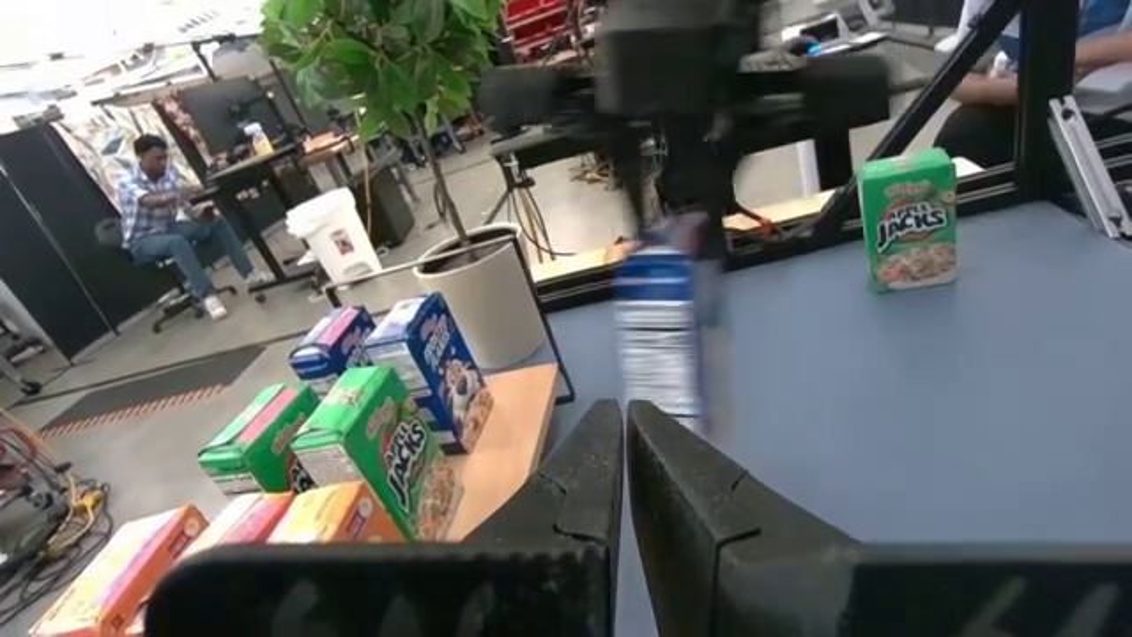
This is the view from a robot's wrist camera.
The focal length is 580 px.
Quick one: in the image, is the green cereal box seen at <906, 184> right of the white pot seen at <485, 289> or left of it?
right
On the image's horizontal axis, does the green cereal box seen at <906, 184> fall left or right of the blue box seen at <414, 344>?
right
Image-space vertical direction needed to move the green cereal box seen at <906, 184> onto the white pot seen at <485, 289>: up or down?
down
